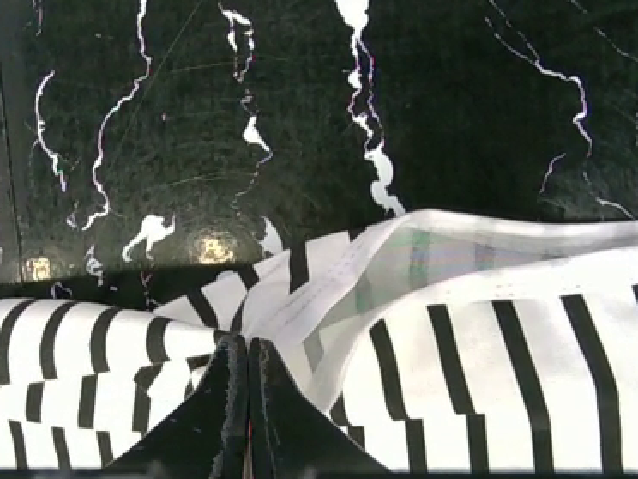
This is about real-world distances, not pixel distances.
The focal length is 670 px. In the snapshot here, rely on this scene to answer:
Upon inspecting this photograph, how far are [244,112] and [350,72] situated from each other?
0.035 meters

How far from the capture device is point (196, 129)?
0.214m

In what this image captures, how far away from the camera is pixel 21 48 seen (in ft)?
0.736

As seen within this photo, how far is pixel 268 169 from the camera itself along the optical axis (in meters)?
0.211

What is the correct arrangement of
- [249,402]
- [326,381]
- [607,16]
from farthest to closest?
[326,381] → [607,16] → [249,402]

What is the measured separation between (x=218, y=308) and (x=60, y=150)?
0.077 m

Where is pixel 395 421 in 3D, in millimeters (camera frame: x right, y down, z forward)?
(23, 57, 209)

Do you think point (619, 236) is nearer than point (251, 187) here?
Yes

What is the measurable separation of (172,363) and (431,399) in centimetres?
8.4

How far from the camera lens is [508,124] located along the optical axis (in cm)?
19.5

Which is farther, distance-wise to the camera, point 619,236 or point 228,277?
point 228,277

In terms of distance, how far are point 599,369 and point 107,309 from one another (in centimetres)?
15.5

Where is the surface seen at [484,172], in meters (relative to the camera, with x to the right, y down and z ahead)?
(0.047, -0.019, 0.198)

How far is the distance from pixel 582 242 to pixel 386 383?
69 millimetres

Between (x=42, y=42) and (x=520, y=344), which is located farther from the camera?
(x=42, y=42)

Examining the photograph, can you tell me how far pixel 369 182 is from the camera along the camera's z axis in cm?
20.5

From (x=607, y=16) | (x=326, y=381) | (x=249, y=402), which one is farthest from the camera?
(x=326, y=381)

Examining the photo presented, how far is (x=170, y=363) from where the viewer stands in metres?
0.220

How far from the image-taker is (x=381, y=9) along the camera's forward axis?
0.199m

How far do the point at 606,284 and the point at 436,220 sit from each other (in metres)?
0.049

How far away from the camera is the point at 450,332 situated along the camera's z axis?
203mm

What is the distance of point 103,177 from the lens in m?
0.223

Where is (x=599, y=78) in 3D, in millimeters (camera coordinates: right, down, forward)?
(75, -43, 189)
